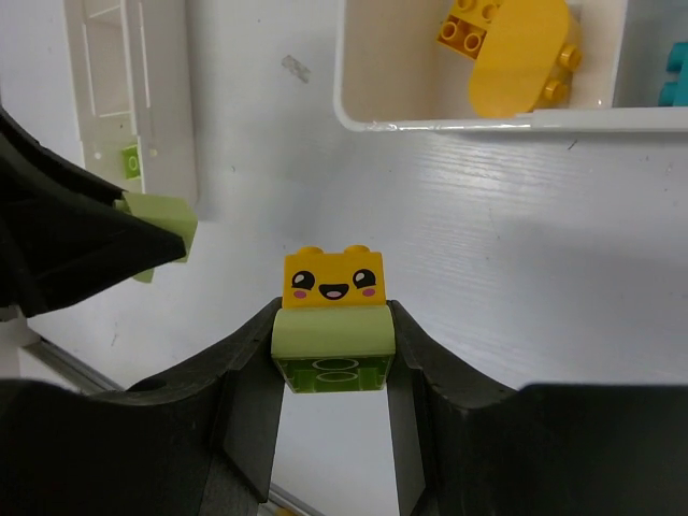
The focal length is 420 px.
Depth of the spot at x=85, y=124 from the viewer? No need to be exact.
Answer: ~39 centimetres
Say the depth of the spot at x=307, y=127. No need to be exact.
Answer: ~32 centimetres
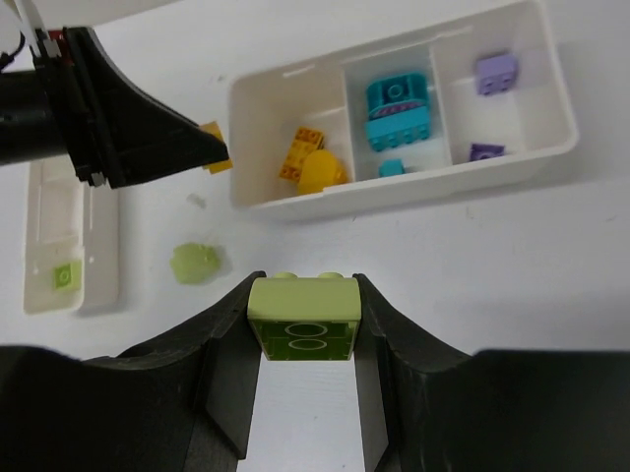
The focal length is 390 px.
Depth of the spot at x=544, y=75 from the viewer? No need to be exact.
Answer: ~32 centimetres
Say the depth of the spot at x=177, y=401. No need to be exact.
Answer: ~6 centimetres
